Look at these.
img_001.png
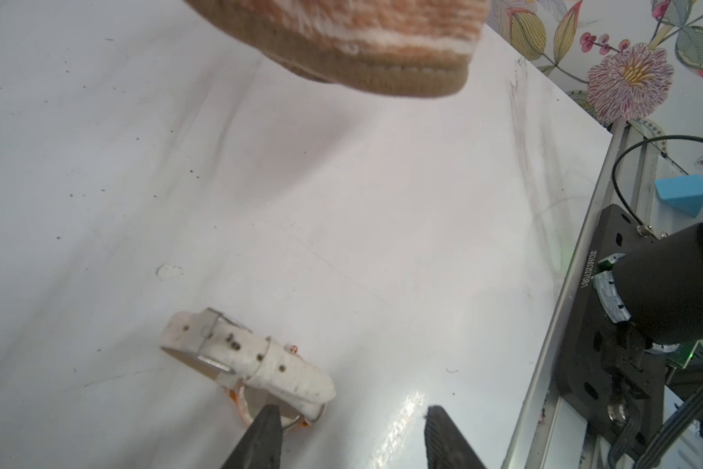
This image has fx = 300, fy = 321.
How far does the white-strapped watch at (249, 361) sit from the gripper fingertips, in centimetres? around 4.3 cm
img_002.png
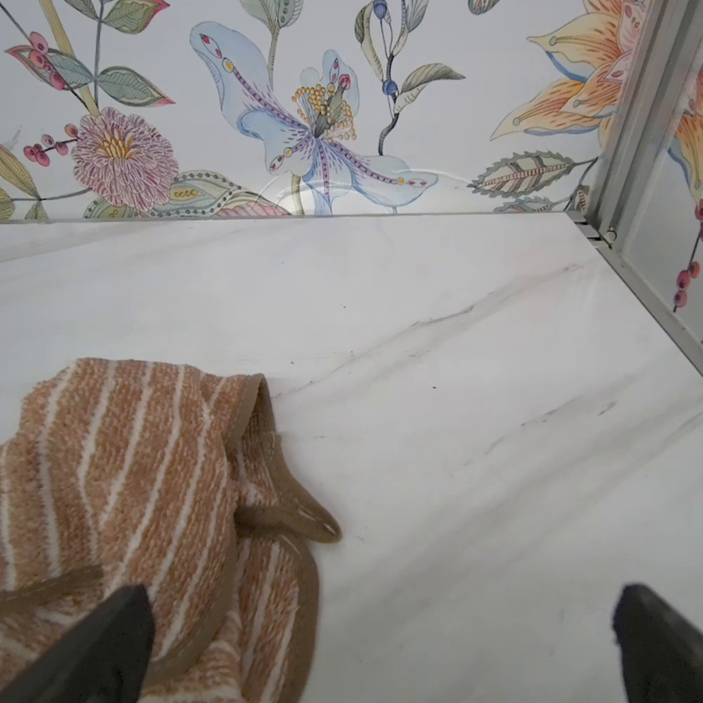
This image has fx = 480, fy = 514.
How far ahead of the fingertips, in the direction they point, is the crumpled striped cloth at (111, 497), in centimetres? around 5.5 cm
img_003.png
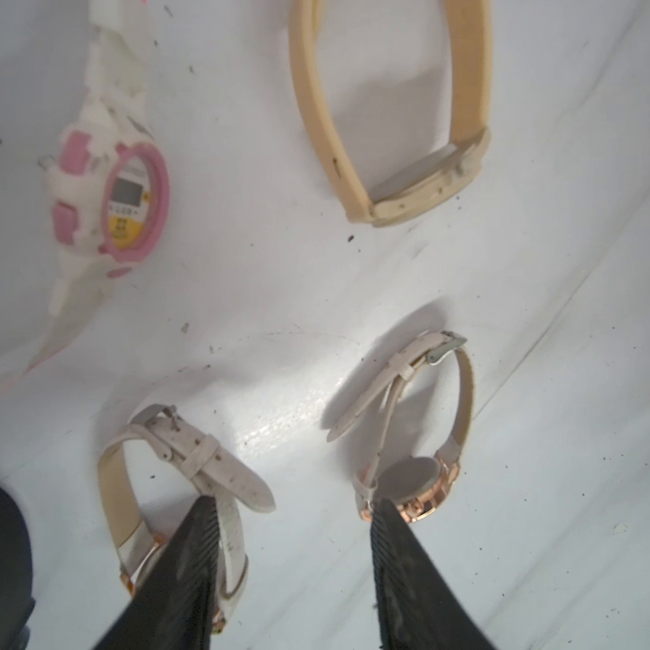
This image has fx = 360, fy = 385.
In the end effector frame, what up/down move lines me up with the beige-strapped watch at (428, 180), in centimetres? 7.7 cm up
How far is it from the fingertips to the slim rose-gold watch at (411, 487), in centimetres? around 4.7 cm
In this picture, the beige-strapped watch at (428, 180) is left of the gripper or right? right
